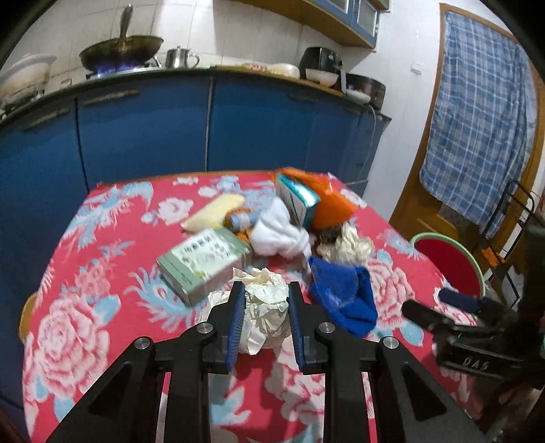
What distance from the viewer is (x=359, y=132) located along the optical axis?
1.037 meters

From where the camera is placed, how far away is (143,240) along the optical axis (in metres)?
0.240

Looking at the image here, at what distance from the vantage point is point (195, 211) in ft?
1.004

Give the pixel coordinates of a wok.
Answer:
(121, 50)

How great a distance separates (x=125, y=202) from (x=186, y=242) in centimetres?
19.4

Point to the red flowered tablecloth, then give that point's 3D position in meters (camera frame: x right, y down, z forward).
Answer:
[102, 272], at (-0.193, 0.045, 0.187)

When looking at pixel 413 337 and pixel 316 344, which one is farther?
pixel 413 337

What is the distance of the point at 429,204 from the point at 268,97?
1235mm

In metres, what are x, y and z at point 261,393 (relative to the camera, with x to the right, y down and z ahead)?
(-0.005, 0.123, 0.128)

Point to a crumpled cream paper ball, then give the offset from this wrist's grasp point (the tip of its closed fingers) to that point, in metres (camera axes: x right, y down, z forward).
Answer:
[265, 303], offset (-0.001, 0.003, -0.020)

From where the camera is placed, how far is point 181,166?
0.576m

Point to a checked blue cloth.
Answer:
[477,113]

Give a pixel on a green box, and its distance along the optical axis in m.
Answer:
(204, 264), 0.195 m

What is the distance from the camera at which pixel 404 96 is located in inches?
38.20

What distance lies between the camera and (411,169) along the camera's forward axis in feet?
3.710

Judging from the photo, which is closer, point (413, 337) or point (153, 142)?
point (413, 337)

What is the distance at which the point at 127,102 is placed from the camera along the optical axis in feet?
1.186

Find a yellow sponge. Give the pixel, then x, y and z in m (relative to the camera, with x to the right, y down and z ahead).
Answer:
(212,211), at (-0.073, -0.029, 0.271)

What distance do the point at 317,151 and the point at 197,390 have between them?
39.53 inches

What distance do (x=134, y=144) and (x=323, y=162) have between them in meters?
0.843

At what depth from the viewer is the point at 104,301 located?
0.160 m

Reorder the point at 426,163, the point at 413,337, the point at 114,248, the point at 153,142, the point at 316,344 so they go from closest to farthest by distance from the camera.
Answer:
the point at 316,344 < the point at 413,337 < the point at 114,248 < the point at 153,142 < the point at 426,163

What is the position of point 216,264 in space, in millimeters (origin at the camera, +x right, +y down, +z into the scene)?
(-49, 30, 198)
